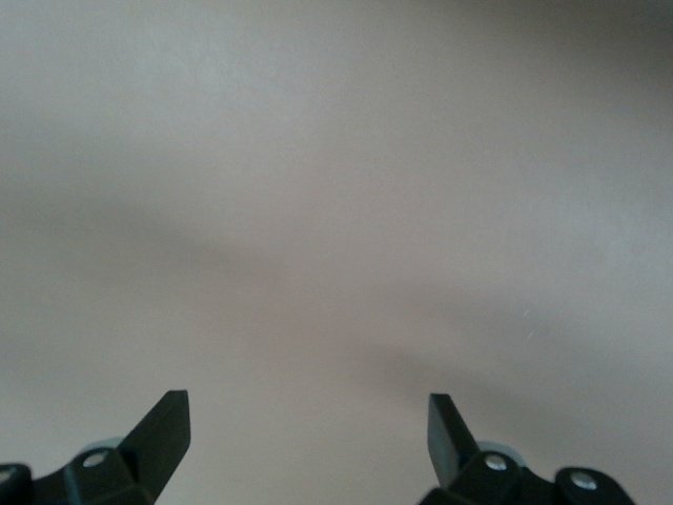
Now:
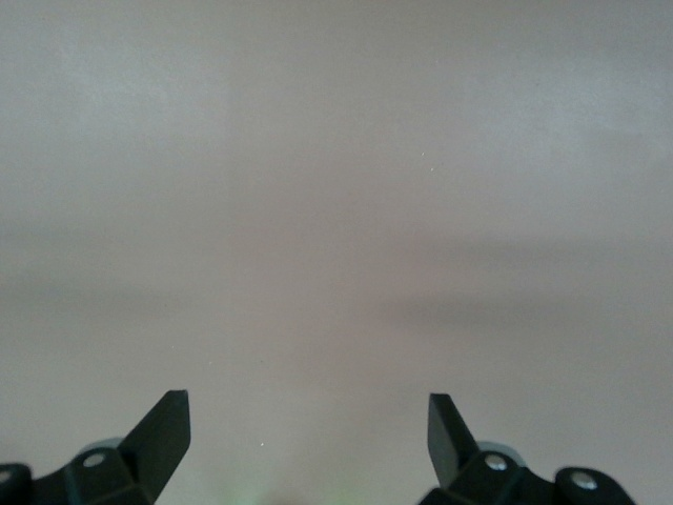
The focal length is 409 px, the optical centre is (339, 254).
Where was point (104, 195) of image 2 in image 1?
[121, 224]
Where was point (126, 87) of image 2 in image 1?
[192, 111]
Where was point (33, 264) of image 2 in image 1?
[11, 271]
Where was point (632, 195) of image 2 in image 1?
out of view
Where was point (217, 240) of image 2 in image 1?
[232, 324]
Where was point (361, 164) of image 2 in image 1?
[442, 299]
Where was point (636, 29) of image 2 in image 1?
out of view
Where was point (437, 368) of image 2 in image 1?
out of view
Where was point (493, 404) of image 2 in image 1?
out of view
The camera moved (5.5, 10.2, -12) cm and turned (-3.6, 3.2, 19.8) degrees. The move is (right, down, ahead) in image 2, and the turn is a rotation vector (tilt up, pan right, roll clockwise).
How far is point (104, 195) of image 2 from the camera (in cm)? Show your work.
Match in image 1: (121, 224)
Lens distortion: small
With the camera's turn undone = (121, 224) rotated by (3.6, -3.2, -19.8) degrees = (89, 280)
Parallax in y = 280 - 195 = 85 px
Pixels from centre = 280 - 254 = 26 px
Depth = (focal length * move down - pixels from centre * move ahead) / parallax = (409 * 10.2 - 26 * (-12)) / 85 = (4171.8 - (-312)) / 85 = 4483.8 / 85 = 52.8 cm
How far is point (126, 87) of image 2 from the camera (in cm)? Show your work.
Match in image 1: (192, 111)
Lens distortion: small
With the camera's turn undone = (192, 111) rotated by (3.6, -3.2, -19.8) degrees = (116, 144)
Parallax in y = 144 - 87 = 57 px
Pixels from centre = 144 - 254 = -110 px
Depth = (focal length * move down - pixels from centre * move ahead) / parallax = (409 * 10.2 - (-110) * (-12)) / 57 = (4171.8 - 1320) / 57 = 2851.8 / 57 = 50.0 cm
